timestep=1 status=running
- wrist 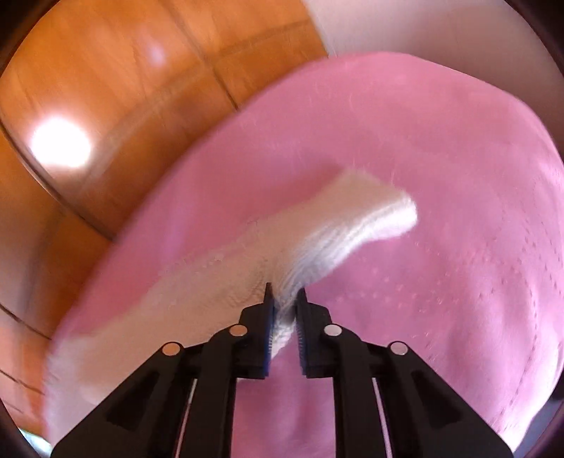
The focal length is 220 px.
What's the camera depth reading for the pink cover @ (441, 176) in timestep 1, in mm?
The pink cover @ (441, 176) in timestep 1 sits 148 mm from the camera.
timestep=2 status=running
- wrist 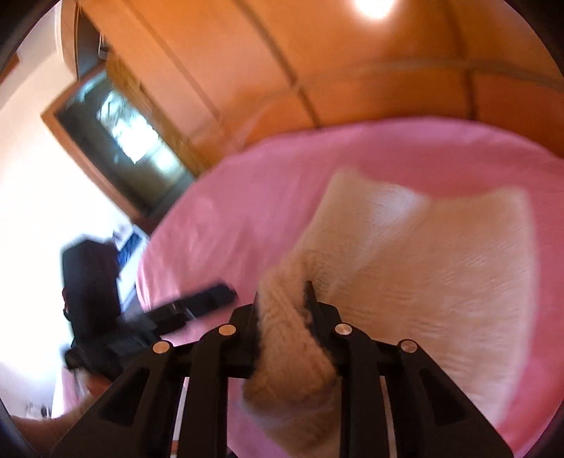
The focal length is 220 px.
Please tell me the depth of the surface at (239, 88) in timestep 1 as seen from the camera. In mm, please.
The distance between the camera and the surface at (239, 88) in timestep 1 comes out to 362 mm.
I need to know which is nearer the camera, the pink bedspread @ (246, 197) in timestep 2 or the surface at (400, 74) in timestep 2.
Comparing the pink bedspread @ (246, 197) in timestep 2 with the surface at (400, 74) in timestep 2, the nearer to the camera is the surface at (400, 74) in timestep 2.
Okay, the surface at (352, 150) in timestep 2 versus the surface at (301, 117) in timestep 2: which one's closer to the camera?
Of the surface at (352, 150) in timestep 2 and the surface at (301, 117) in timestep 2, the lower depth value goes to the surface at (352, 150) in timestep 2.
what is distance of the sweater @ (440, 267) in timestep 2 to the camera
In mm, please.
The estimated depth of the sweater @ (440, 267) in timestep 2 from the camera is 177 mm.
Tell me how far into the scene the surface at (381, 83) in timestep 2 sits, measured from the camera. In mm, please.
The camera depth at the surface at (381, 83) in timestep 2 is 307 mm.
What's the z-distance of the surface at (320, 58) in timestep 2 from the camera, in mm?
Relative to the camera, the surface at (320, 58) in timestep 2 sits at a depth of 329 mm.
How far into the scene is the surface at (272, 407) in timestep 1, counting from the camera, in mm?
The z-distance from the camera to the surface at (272, 407) in timestep 1 is 110 mm.
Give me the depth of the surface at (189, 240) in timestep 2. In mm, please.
The camera depth at the surface at (189, 240) in timestep 2 is 513 mm.
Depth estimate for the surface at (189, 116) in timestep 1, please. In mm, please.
The surface at (189, 116) in timestep 1 lies at roughly 332 mm from the camera.
